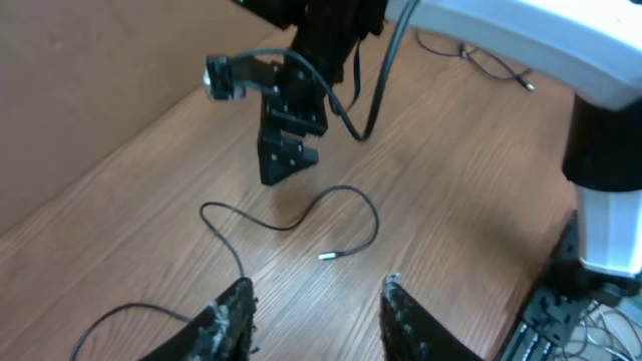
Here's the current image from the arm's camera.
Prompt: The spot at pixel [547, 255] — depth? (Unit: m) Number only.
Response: 0.571

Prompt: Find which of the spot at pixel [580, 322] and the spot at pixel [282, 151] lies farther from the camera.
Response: spot at pixel [580, 322]

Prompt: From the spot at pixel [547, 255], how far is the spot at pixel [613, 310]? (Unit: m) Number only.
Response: 0.119

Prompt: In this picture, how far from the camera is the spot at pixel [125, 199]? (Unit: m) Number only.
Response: 0.594

